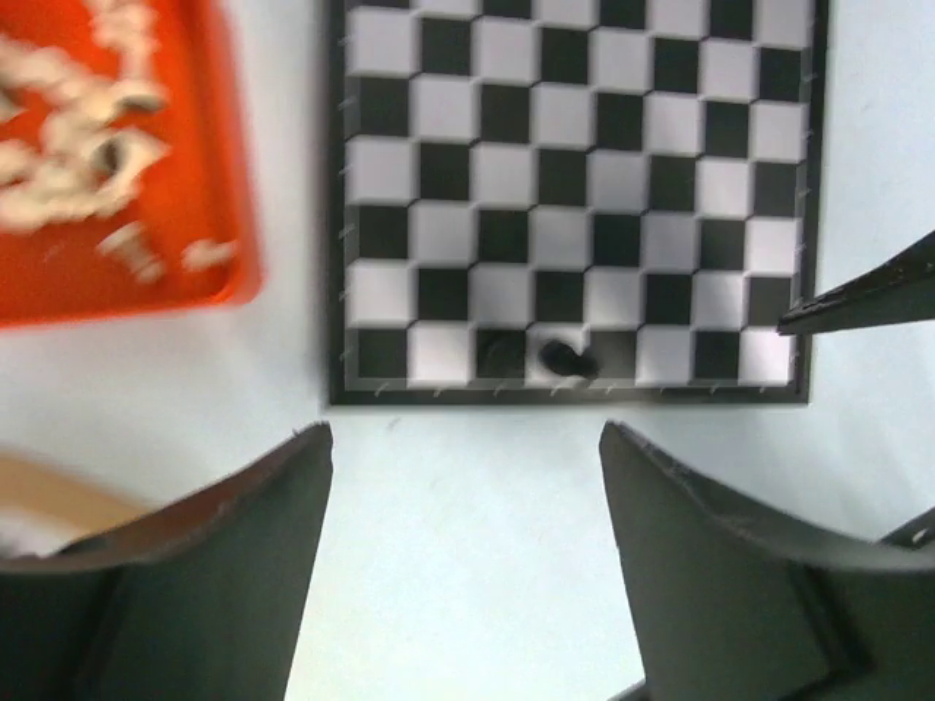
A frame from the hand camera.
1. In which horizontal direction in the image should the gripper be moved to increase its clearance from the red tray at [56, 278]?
right
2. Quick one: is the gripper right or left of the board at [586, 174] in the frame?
left
